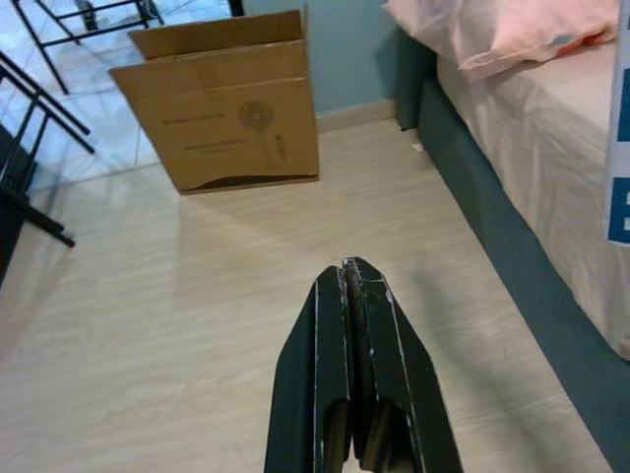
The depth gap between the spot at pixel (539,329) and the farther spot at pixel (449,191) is 27 centimeters.
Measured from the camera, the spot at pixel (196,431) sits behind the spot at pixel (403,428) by 74 centimeters.
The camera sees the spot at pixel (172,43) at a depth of 98 centimeters.
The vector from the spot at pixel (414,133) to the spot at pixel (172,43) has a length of 72 centimeters.
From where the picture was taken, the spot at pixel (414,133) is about 124 centimeters away.
